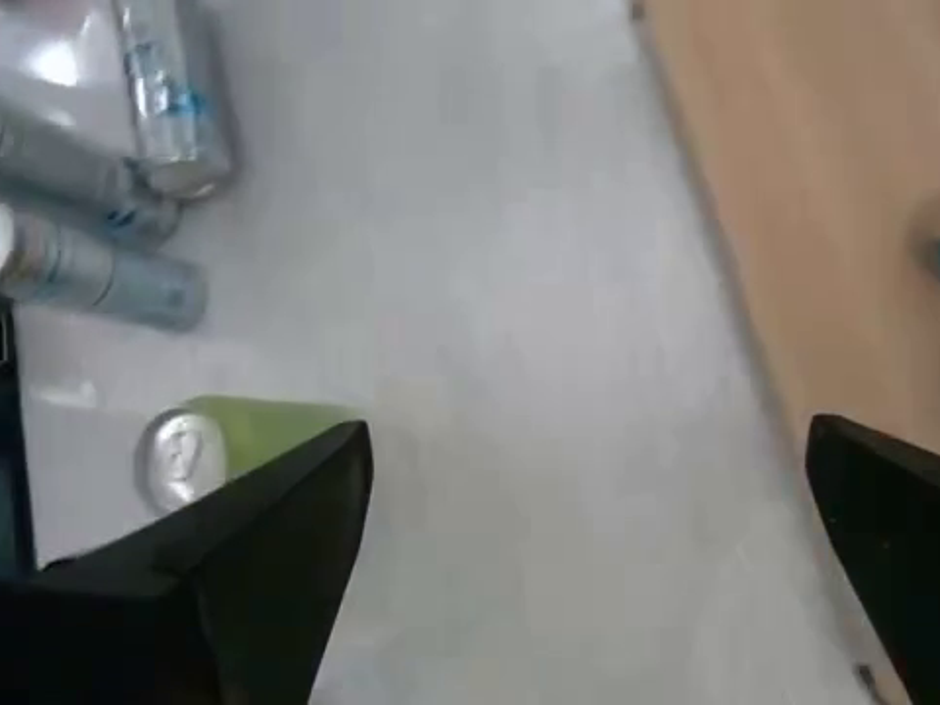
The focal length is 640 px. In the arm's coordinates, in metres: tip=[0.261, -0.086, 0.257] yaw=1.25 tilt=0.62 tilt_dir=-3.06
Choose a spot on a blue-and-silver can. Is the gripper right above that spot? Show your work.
Blue-and-silver can: at (14, 255)
Where the gripper would land: (673, 479)
Error right in the picture ≈ -0.322 m
Error up in the picture ≈ 0.111 m
Picture right, in the arm's axes = (cos(yaw), sin(yaw)) = (cos(1.25), sin(1.25)) = (0.315, 0.949)
Picture up, in the arm's axes = (-sin(yaw), cos(yaw)) = (-0.949, 0.315)
Move = error right · picture right + error up · picture up = -0.322 · (0.315, 0.949) + 0.111 · (-0.949, 0.315) = (-0.207, -0.271) m
New position = tip + move = (0.261, -0.086) + (-0.207, -0.271) = (0.054, -0.357) m
Distance to move = √((-0.207)² + (-0.271)²) = 0.341 m
Lined up (within 0.02 m)? 0.341 ≥ 0.02, so no
